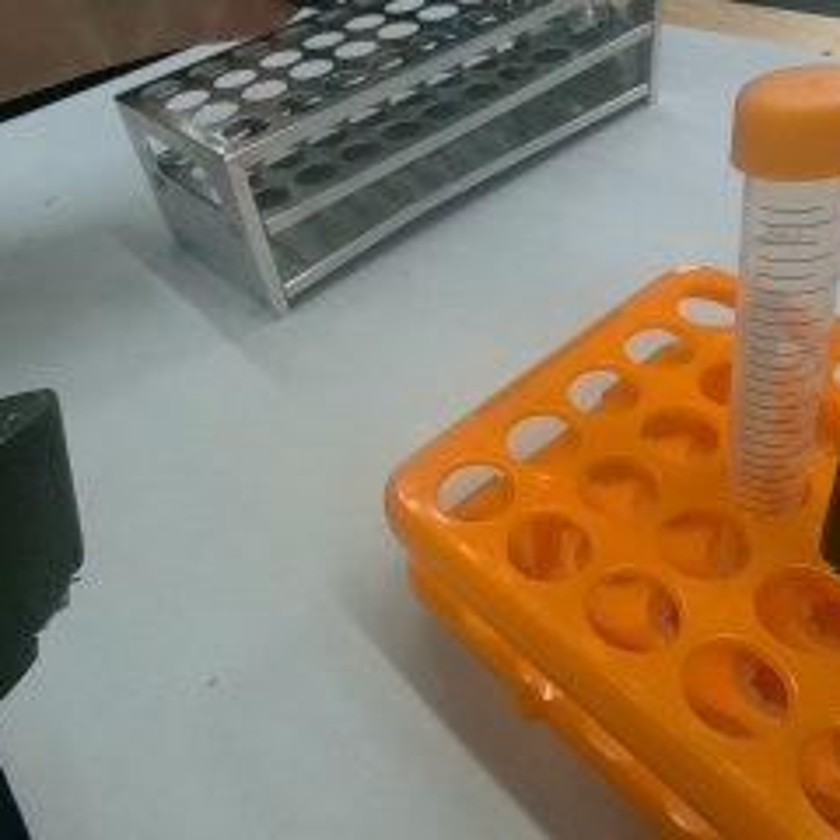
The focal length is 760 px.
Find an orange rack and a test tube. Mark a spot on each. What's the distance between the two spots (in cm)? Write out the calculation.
Orange rack: at (666, 621), depth ≈ 15.1 cm
Test tube: at (810, 110), depth ≈ 11.1 cm
Gap across the image ≈ 8.6 cm
Depth gap = 15.1 − 11.1 = 4.0 cm
Total distance = √(gap across the image² + depth gap²) = √(8.6² + 4.0²) = 9.5 cm
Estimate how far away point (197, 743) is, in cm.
19.3
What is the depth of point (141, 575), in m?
0.23
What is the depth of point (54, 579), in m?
0.08
